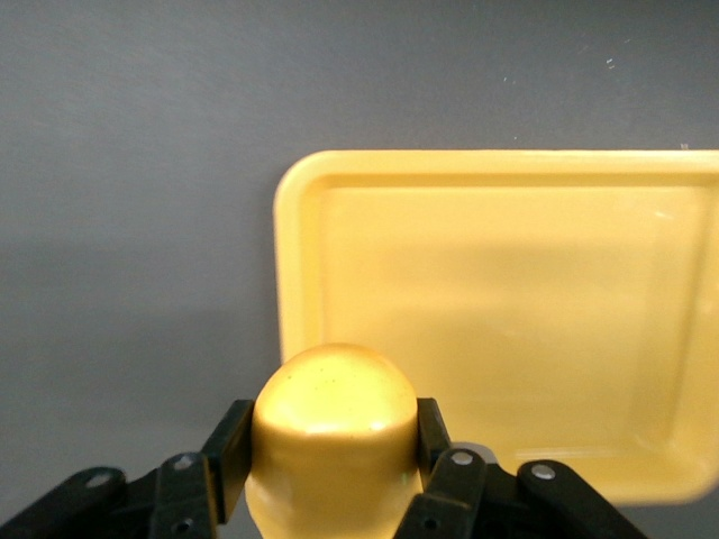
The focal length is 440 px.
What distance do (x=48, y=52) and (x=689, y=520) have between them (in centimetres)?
60.6

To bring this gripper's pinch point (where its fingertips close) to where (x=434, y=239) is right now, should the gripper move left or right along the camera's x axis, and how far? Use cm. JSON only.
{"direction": "right", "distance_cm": 6.1}

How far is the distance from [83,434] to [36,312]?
3.99 inches

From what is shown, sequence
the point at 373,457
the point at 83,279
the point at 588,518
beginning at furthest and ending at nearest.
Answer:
1. the point at 83,279
2. the point at 373,457
3. the point at 588,518

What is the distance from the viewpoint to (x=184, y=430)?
0.34 m

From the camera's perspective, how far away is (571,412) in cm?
34.3

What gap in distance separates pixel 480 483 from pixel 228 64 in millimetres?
281

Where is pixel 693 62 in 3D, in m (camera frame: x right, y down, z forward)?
(0.221, -0.142, 0.289)

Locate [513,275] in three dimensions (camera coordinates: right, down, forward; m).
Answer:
(0.110, 0.001, 0.316)

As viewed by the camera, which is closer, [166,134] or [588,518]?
[588,518]

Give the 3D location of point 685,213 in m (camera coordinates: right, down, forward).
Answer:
(0.232, -0.044, 0.310)

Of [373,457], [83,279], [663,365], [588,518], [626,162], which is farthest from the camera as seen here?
[663,365]

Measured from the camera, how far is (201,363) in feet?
1.07

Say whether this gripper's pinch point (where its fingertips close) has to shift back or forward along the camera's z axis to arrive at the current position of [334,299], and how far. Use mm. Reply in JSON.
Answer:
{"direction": "forward", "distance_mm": 151}

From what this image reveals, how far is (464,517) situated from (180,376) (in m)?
0.29

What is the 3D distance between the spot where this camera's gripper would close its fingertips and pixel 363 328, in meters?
0.16

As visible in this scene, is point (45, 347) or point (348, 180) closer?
point (348, 180)

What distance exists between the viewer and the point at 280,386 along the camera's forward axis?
0.480 ft

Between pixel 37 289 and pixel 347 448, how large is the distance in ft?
0.96

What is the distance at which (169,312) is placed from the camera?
1.038 feet

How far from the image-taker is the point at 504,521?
0.338ft

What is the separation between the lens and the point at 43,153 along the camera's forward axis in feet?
0.95

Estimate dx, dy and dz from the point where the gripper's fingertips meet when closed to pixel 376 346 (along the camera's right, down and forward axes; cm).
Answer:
(2.1, -0.9, 16.0)

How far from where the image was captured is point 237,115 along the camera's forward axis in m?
0.29

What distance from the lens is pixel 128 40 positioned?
275mm

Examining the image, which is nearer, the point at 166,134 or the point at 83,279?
the point at 166,134

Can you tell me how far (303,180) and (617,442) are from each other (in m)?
0.32
